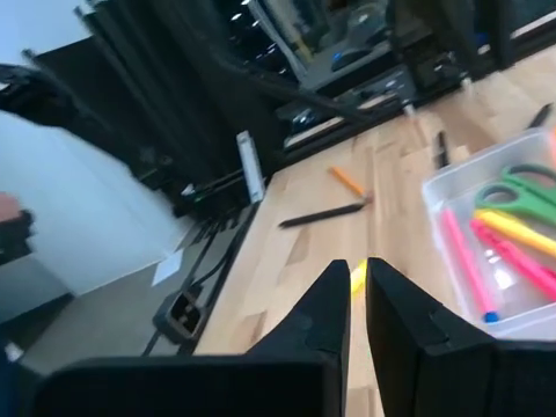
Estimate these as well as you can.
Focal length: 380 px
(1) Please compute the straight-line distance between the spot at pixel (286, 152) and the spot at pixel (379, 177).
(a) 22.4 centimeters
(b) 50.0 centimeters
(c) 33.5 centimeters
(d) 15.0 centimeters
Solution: c
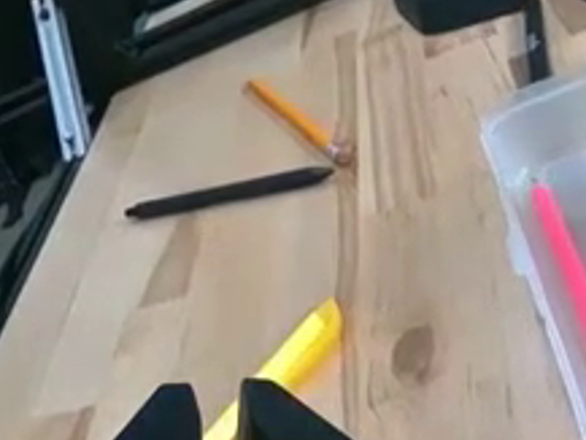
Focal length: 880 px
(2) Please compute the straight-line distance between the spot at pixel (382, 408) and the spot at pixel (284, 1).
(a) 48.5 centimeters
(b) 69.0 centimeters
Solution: a
